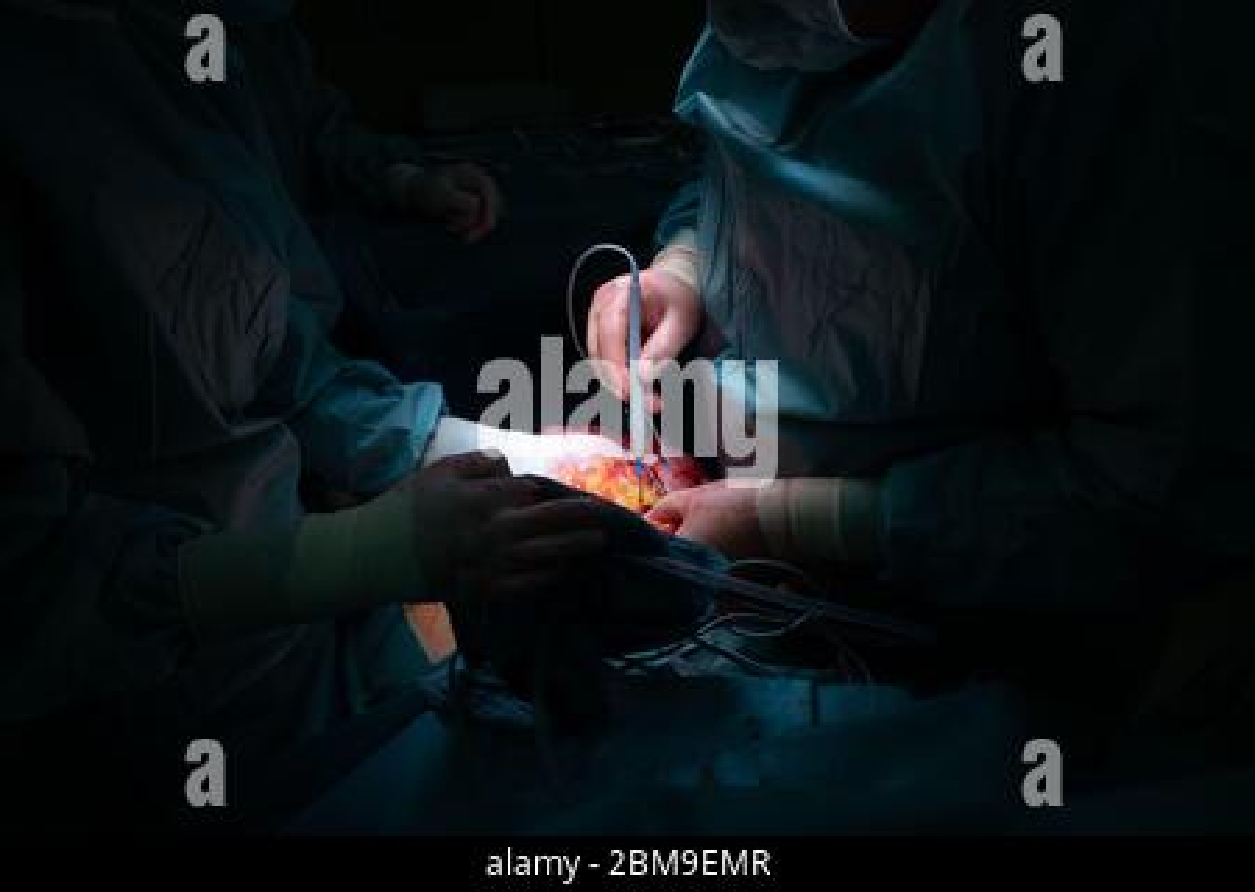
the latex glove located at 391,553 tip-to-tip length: 27 cm.
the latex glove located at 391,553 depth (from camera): 89 cm.
